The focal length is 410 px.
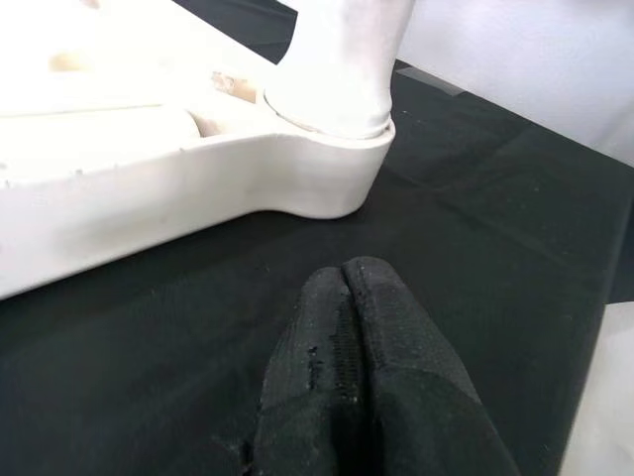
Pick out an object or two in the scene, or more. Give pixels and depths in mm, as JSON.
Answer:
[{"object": "corner socket", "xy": [328, 170], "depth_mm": 182}]

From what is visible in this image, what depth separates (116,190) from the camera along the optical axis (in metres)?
0.129

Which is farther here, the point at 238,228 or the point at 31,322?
the point at 238,228

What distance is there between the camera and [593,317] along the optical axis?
0.673 ft

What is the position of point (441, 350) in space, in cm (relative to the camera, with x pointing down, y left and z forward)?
(1.7, -1.8, 6.1)

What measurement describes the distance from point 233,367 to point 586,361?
6.28 inches

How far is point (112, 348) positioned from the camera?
0.134 m

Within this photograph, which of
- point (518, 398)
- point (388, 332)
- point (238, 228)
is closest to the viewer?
point (388, 332)

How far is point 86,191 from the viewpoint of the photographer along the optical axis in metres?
0.122

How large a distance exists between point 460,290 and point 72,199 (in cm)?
16.8

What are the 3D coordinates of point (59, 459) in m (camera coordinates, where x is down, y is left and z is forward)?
(0.061, 0.072, 0.109)

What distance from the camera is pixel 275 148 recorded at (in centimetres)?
16.4

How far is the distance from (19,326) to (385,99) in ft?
0.540

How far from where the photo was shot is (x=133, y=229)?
0.150m

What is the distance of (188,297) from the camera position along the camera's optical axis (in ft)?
0.510

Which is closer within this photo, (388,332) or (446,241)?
(388,332)

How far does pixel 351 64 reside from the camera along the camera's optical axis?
16.0cm

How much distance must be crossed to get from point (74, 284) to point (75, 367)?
0.035 metres
